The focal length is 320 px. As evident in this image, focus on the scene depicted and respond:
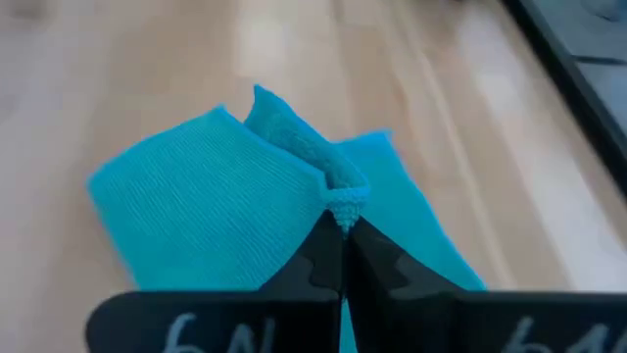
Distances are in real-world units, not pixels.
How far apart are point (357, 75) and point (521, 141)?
0.514 ft

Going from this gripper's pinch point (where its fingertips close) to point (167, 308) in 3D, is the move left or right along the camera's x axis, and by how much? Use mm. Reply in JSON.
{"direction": "left", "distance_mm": 26}

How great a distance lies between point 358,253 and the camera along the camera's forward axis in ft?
0.262

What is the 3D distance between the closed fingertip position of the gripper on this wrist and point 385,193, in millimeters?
117

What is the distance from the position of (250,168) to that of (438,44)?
259 millimetres

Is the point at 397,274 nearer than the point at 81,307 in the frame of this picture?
Yes

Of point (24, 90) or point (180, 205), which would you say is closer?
point (180, 205)

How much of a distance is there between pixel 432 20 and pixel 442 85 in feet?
0.326

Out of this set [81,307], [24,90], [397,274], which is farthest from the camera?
[24,90]

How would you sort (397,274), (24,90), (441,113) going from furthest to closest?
(441,113), (24,90), (397,274)

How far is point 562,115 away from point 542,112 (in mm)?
24

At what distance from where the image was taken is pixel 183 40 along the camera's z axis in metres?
0.258

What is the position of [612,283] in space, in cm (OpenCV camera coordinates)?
(21.4, 7.6, 22.6)

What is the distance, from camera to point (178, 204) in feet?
0.566

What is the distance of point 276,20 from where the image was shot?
0.959ft

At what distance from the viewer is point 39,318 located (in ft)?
0.499

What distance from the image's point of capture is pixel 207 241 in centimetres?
16.4

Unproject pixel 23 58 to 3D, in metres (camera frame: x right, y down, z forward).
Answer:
(-0.201, -0.082, 0.220)

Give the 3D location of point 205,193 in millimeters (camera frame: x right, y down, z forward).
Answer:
(-58, 9, 173)

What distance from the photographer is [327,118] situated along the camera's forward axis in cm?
24.8

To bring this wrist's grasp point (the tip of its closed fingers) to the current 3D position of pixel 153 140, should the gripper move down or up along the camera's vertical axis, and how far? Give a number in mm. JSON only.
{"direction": "up", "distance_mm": 40}

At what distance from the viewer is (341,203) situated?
10.8 cm

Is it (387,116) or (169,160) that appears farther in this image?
(387,116)

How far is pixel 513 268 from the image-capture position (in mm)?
216

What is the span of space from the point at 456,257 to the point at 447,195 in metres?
0.048

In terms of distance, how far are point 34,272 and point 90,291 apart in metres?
0.030

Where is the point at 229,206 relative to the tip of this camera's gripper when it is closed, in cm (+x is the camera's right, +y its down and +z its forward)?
(-5.4, -0.3, 5.9)
